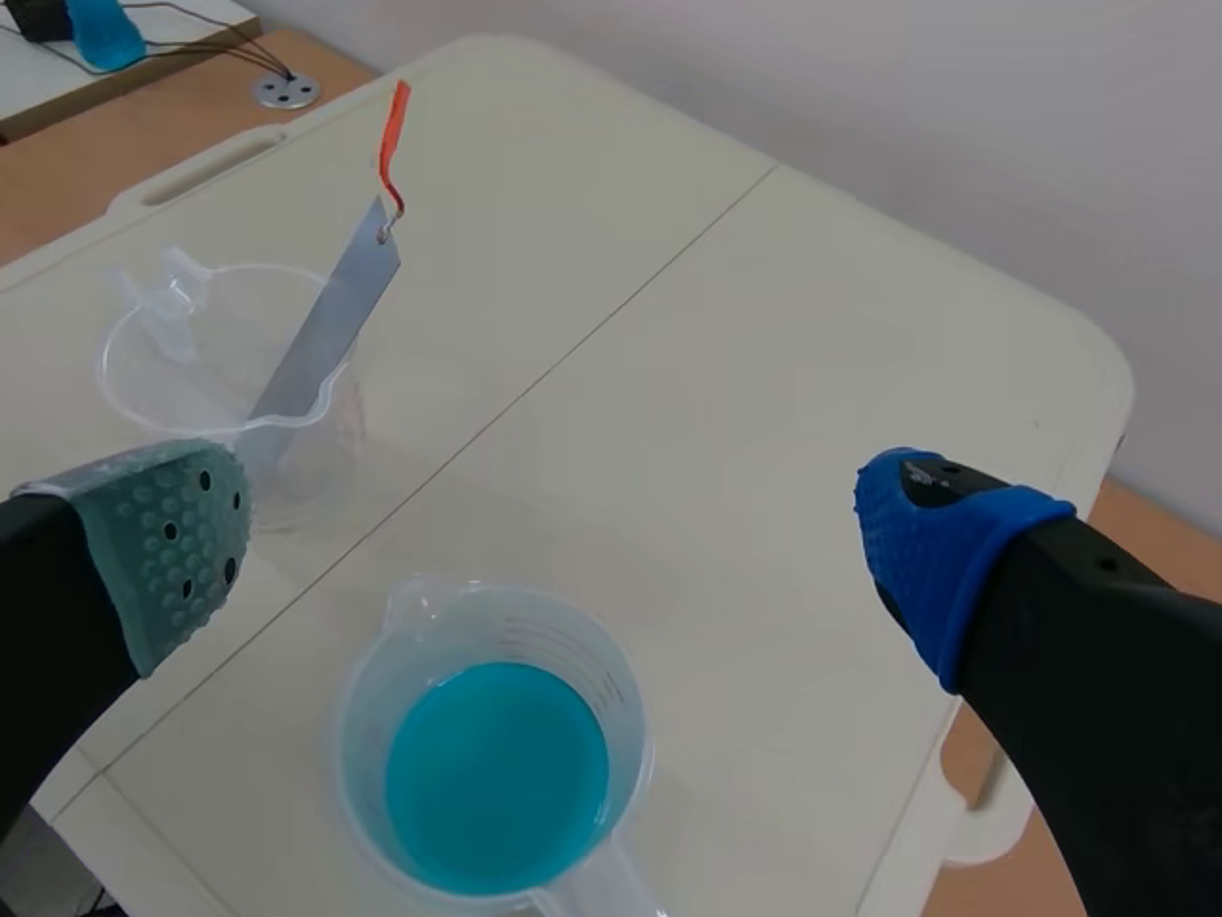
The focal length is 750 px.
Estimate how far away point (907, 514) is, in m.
0.100
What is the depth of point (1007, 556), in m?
0.085
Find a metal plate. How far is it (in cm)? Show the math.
Pixel: (273, 90)
Opposite edges: (252, 90), (319, 90)
Apparent size = 319 − 252 = 67 px
True size ≈ 7.7 cm
Depth = focal length × true size ÷ apparent size = 750 × 7.7 ÷ 67 = 86.2 cm
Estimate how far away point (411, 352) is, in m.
0.408
